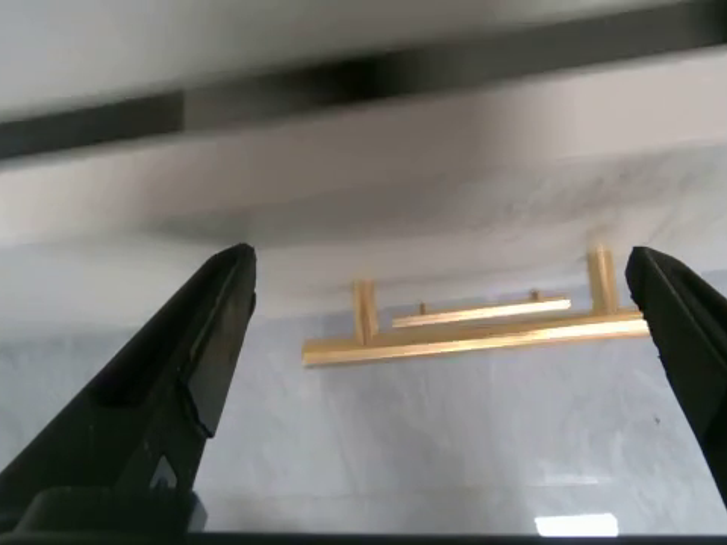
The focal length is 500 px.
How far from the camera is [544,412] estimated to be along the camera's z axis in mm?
599

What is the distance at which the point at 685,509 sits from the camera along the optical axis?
1.837 feet

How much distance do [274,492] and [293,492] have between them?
0.026 metres

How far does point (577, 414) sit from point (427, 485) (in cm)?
21.2

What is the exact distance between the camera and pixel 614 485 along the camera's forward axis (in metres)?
0.581

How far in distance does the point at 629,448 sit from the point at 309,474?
0.411 meters

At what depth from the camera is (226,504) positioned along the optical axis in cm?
69.4

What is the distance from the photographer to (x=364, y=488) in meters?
0.651

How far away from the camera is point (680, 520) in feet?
1.836

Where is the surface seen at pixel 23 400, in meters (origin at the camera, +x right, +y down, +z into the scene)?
(-0.524, 0.199, 0.810)

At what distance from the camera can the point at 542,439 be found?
1.969 ft

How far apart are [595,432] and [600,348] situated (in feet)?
0.337

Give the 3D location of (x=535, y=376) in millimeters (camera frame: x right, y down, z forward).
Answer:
(217, 131, 606)

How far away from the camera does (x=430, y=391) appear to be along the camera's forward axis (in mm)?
638

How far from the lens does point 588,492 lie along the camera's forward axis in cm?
58.8

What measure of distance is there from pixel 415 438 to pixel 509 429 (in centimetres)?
12.1

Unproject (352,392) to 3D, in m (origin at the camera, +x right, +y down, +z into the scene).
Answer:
(-0.014, 0.162, 0.666)

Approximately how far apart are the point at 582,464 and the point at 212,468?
0.491 meters
